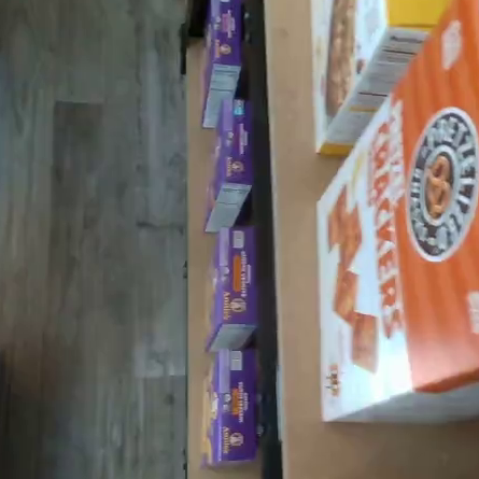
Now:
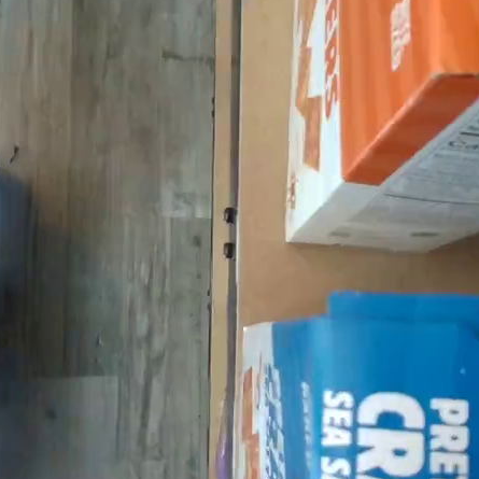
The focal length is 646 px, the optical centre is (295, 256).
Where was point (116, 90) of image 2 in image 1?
[92, 258]
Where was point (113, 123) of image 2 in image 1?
[88, 288]
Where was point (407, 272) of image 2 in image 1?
[427, 444]
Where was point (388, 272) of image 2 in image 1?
[411, 445]
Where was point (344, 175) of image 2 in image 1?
[416, 388]
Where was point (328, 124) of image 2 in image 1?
[389, 343]
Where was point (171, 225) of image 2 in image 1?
[144, 386]
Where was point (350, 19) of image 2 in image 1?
[414, 278]
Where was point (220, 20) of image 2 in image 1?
[191, 194]
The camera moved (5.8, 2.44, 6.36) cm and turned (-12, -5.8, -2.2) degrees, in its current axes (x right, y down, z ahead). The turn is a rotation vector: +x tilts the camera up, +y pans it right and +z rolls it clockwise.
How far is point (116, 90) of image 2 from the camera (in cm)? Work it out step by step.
Match in image 1: (92, 258)
Lens distortion: small
With the camera's turn undone = (92, 258) rotated by (12, 5.8, 2.2) degrees = (161, 116)
Parallax in x = 161 − 116 = 45 px
Pixels from centre = 161 − 295 = -134 px
Depth = (focal length × move right − pixels from centre × move ahead) / parallax = (646 × 5.8 − (-134) × 6.36) / 45 = (3746.8 − (-852.24)) / 45 = 4599.04 / 45 = 102.2 cm
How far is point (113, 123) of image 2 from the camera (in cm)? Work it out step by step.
Match in image 1: (88, 288)
Lens distortion: small
With the camera's turn undone = (88, 288) rotated by (12, 5.8, 2.2) degrees = (158, 146)
Parallax in x = 158 − 113 = 45 px
Pixels from centre = 158 − 295 = -137 px
Depth = (focal length × move right − pixels from centre × move ahead) / parallax = (646 × 5.8 − (-137) × 6.36) / 45 = (3746.8 − (-871.32)) / 45 = 4618.12 / 45 = 102.6 cm
